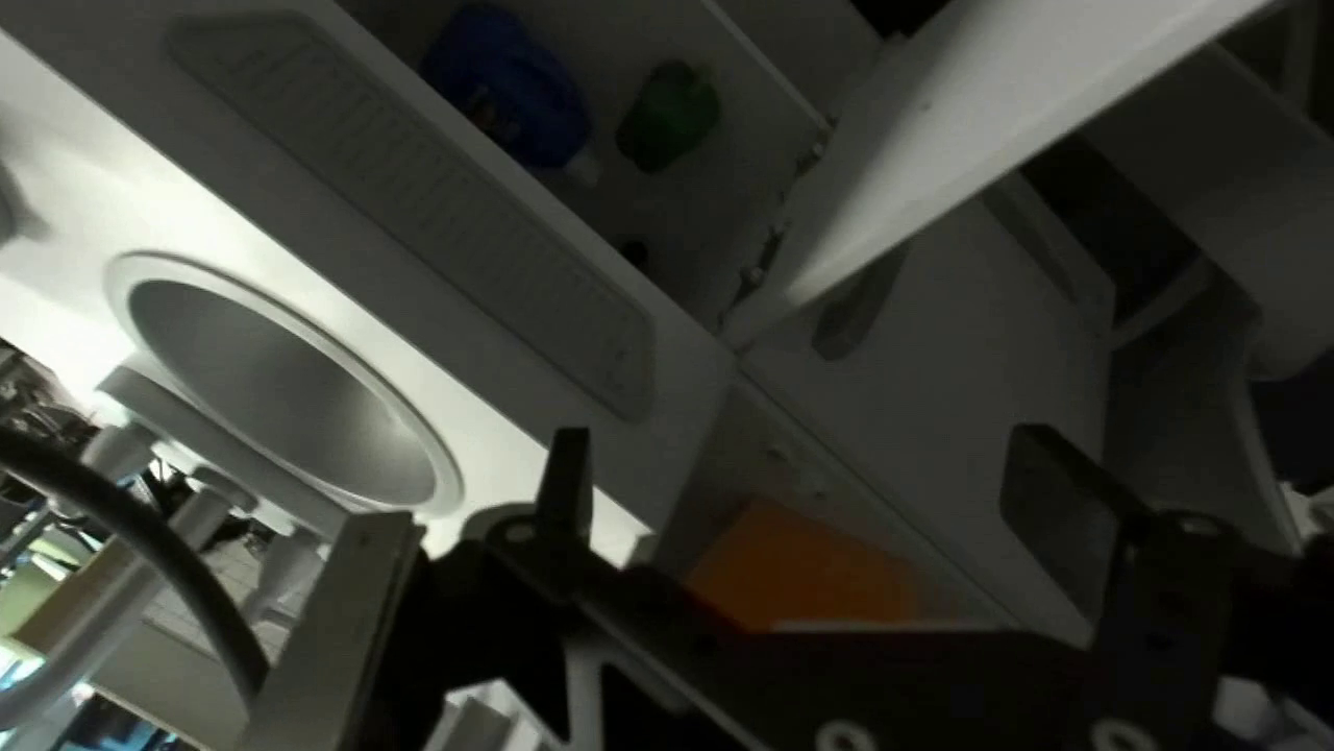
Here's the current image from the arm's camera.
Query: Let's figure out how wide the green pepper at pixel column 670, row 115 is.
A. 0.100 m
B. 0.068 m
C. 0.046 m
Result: C
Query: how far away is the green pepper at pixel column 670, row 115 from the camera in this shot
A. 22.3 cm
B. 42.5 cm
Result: B
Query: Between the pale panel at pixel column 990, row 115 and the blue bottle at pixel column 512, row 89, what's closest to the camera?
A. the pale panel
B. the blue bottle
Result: A
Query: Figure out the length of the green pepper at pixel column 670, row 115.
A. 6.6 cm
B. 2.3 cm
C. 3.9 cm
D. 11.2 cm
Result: A
